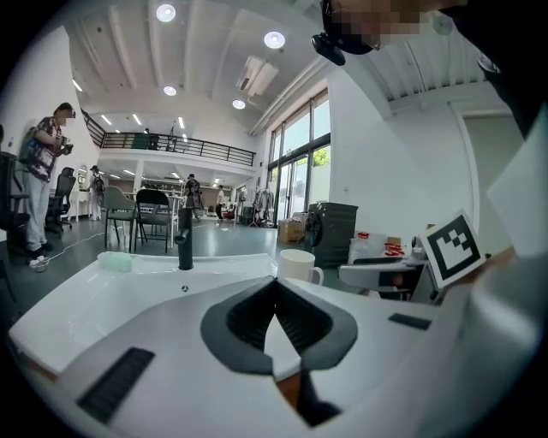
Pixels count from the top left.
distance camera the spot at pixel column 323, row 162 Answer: 2.990 metres.
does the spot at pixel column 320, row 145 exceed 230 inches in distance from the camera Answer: No.
